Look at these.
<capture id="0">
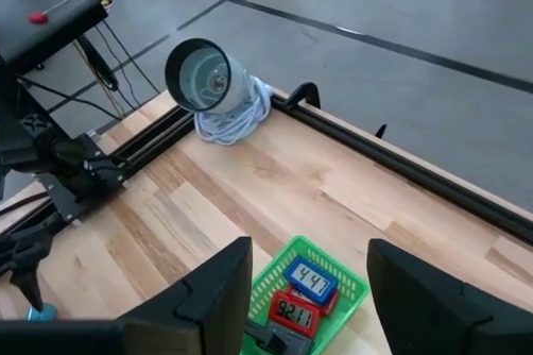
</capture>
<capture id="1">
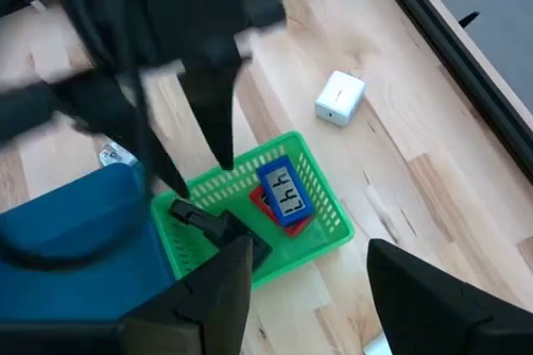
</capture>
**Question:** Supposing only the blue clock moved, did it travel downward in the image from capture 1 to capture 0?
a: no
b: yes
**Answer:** b

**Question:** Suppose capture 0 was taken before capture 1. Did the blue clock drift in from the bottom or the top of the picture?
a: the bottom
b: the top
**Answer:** a

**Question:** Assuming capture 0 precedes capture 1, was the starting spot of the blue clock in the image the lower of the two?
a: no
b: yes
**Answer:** b

